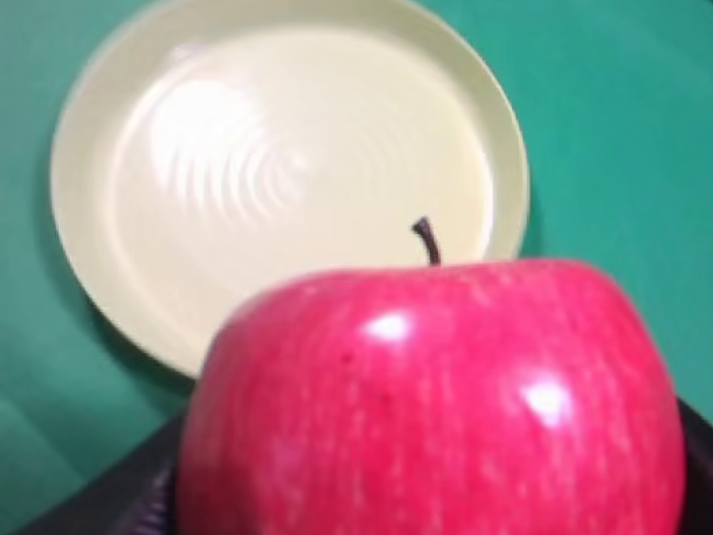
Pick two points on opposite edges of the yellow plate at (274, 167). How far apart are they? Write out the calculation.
True size ≈ 18.2 cm
Edges: (59, 232), (487, 70)
Size in the image = √((487 - 59)² + (232 - 70)²) = 458 px
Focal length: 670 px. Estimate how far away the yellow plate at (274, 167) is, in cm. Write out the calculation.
Distance = focal length · true size / size in the image = 670 · 18.2 / 458 = 26.6 cm
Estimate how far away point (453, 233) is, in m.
0.281
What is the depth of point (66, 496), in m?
0.224
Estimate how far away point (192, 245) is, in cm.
26.4
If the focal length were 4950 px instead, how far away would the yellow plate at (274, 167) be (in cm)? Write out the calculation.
Distance = focal length · true size / size in the image = 4950 · 18.2 / 458 = 196.7 cm
